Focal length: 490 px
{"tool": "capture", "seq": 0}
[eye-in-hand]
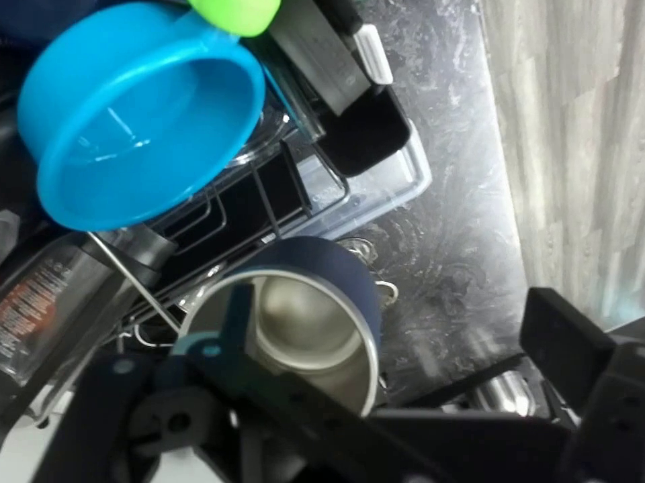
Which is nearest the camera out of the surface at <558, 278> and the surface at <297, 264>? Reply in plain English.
The surface at <297, 264> is nearer.
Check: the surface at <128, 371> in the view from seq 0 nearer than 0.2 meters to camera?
Yep.
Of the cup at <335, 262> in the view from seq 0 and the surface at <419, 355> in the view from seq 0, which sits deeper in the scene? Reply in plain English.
The surface at <419, 355> in the view from seq 0 sits farther back.
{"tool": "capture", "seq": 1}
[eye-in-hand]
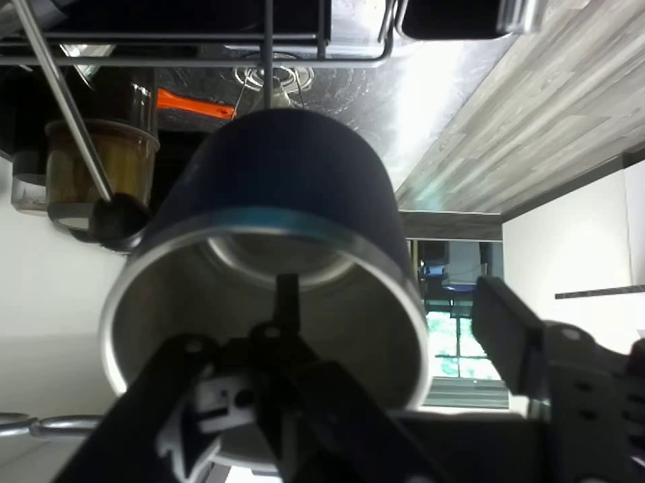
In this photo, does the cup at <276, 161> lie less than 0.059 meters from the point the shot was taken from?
Nope.
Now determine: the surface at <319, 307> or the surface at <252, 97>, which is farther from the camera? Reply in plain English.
The surface at <252, 97> is the more distant one.
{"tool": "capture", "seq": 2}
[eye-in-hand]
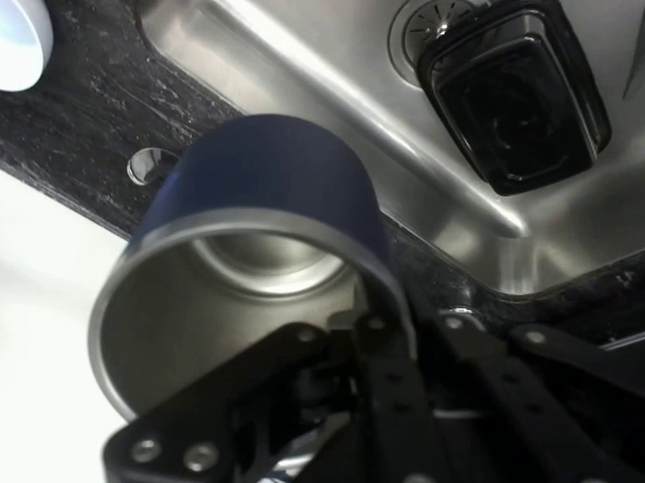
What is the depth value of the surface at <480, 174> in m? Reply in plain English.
The camera is 0.601 meters from the surface at <480, 174>.
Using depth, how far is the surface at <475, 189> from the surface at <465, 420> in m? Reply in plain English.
Looks like 0.581 meters.
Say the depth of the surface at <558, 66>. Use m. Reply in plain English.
Looks like 0.491 meters.
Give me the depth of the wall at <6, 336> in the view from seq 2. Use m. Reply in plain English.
About 0.531 meters from the camera.
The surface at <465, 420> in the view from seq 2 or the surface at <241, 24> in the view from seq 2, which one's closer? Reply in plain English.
I'd say the surface at <465, 420> in the view from seq 2.
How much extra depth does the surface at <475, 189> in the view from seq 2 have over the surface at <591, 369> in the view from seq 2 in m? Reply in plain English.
Approximately 0.533 meters.
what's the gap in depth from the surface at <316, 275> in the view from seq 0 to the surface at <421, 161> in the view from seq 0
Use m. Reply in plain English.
The surface at <421, 161> in the view from seq 0 is 0.383 meters farther back.
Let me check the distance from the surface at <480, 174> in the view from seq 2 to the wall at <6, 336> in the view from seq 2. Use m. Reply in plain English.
They're about 0.573 meters apart.
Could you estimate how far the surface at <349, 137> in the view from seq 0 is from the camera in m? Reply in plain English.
Around 0.334 meters.
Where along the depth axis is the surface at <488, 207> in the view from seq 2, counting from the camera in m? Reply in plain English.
Depth: 0.657 meters.
